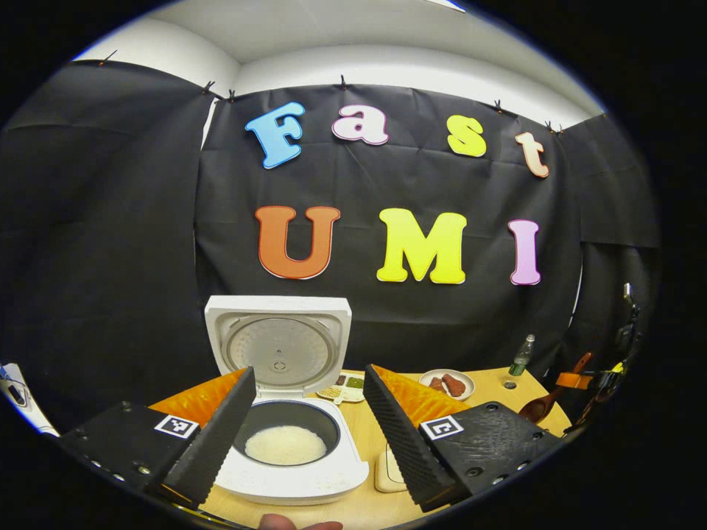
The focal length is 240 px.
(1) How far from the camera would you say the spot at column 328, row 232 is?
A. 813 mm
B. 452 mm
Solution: A
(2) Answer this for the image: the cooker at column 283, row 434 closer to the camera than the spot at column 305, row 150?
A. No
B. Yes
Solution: B
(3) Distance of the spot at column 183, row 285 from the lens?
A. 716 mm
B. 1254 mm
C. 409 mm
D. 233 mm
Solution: A
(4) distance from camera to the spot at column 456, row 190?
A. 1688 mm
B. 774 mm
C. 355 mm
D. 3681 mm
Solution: B
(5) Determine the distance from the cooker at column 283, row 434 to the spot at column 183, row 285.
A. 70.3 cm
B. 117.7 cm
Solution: A
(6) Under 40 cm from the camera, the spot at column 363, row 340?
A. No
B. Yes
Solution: A
